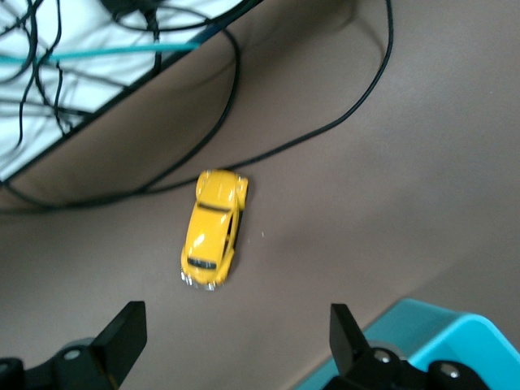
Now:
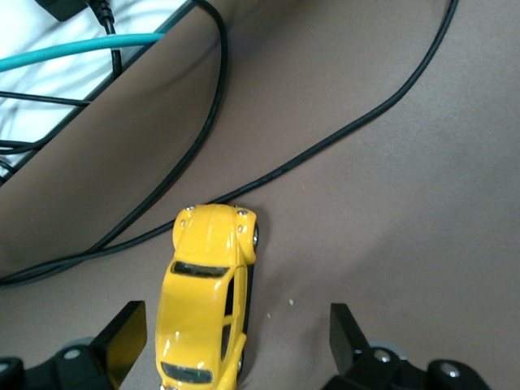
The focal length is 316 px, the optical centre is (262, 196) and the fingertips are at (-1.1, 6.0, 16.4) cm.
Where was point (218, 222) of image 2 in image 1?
[226, 181]
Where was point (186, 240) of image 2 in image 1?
[205, 190]
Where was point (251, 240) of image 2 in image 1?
[244, 195]
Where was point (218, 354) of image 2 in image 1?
[221, 254]
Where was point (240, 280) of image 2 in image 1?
[235, 218]
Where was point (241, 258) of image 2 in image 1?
[237, 205]
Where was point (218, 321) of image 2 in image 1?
[223, 237]
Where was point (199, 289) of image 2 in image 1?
[213, 218]
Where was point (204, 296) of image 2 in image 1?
[215, 222]
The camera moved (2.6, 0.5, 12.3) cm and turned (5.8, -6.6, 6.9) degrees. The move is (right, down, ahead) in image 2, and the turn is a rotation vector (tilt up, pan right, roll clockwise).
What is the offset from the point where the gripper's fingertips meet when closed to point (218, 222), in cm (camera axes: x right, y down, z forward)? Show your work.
In image 1: (226, 181)
Lens distortion: small
With the camera's turn undone = (226, 181) rotated by (-5.8, 6.6, -6.9) degrees = (263, 215)
Parallax in x = 263 - 218 = 45 px
Pixels from centre = 263 - 262 = 1 px
Depth = (focal length × move right - pixels from centre × move ahead) / parallax = (316 × 2.6 - 1 × 12.3) / 45 = (821.6 - 12.3) / 45 = 809.3 / 45 = 18.0 cm
Right of the camera = (x - centre x) × depth / focal length = (218 - 262) × 18.0 / 316 = -2.5 cm
Down from the camera = (y - centre y) × depth / focal length = (222 - 196) × 18.0 / 316 = 1.5 cm
From the fingertips = (right, down, depth) - fingertips = (-2.5, 1.5, 18.0) - (-1.1, 6.0, 16.4) = (-1.4, -4.5, 1.6) cm
Would closing now pinch that exact spot? no
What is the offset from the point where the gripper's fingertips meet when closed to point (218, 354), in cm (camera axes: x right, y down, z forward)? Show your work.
In image 1: (221, 254)
Lens distortion: small
With the camera's turn undone = (221, 254) rotated by (-5.8, 6.6, -6.9) degrees = (266, 290)
Parallax in y = 290 - 354 = -64 px
Pixels from centre = 290 - 196 = 94 px
Depth = (focal length × move down - pixels from centre × move ahead) / parallax = (316 × 0.5 - 94 × 12.3) / (-64) = (158 - 1156.2) / (-64) = -998.2 / (-64) = 15.6 cm
Right of the camera = (x - centre x) × depth / focal length = (218 - 262) × 15.6 / 316 = -2.2 cm
Down from the camera = (y - centre y) × depth / focal length = (354 - 196) × 15.6 / 316 = 7.8 cm
From the fingertips = (right, down, depth) - fingertips = (-2.2, 7.8, 15.6) - (-1.1, 6.0, 16.4) = (-1.1, 1.8, -0.8) cm
Would closing now pinch that exact spot? no
